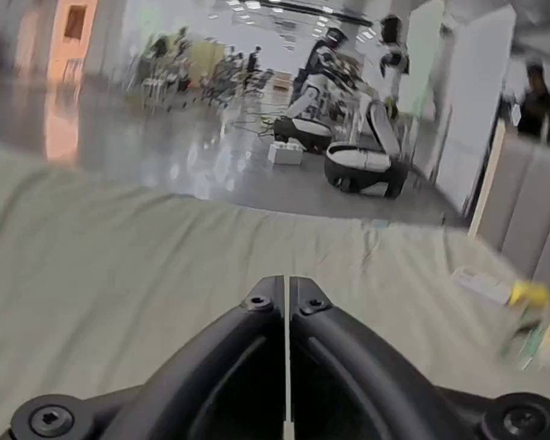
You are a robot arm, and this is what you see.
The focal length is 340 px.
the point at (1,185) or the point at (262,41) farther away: point at (262,41)
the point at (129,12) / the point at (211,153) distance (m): 4.59
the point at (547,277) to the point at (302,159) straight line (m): 3.03
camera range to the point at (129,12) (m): 5.48
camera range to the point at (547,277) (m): 0.64
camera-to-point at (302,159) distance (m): 3.54
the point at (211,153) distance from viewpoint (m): 3.34
